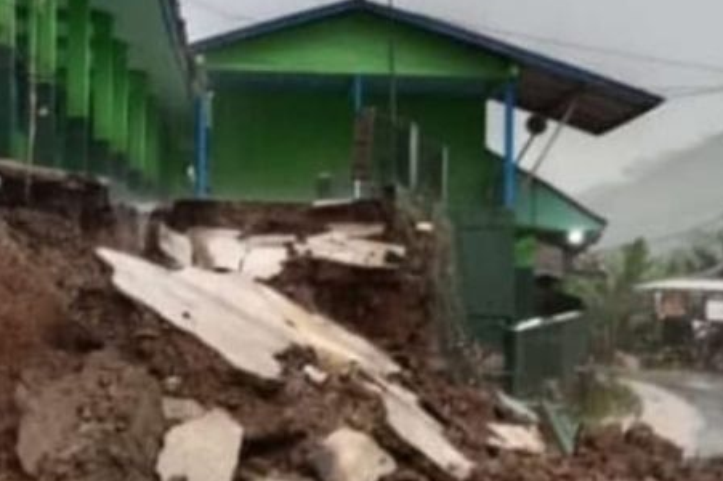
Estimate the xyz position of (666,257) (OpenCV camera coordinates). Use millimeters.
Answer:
(9665, 536, 41491)

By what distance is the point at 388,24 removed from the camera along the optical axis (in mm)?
19802

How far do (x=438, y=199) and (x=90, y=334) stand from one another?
31.8 ft

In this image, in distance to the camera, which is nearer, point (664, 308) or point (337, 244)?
point (337, 244)

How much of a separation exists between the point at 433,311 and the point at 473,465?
4.38m

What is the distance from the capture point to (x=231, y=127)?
21369 mm

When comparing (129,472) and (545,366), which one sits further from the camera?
(545,366)

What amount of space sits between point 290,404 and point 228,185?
1442 cm

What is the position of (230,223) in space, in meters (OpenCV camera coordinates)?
(-1.29, -0.17, 12.92)

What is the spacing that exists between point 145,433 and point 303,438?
0.94 metres

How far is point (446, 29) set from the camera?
19.8 meters

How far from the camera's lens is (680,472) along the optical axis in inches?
439

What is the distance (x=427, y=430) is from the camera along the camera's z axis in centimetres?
752

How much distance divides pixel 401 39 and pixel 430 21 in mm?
544

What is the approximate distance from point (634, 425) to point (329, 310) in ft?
18.3

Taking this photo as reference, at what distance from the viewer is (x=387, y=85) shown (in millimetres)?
20763

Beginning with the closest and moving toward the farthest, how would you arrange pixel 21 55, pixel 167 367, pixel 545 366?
1. pixel 167 367
2. pixel 21 55
3. pixel 545 366

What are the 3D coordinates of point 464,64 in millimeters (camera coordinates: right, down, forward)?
(1579, -2701, 20128)

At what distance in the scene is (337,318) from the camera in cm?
1099

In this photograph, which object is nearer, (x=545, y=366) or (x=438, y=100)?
(x=545, y=366)

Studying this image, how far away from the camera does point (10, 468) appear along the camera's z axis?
547cm

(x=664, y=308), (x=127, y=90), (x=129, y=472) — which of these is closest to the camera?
(x=129, y=472)

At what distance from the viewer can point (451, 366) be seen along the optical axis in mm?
11745
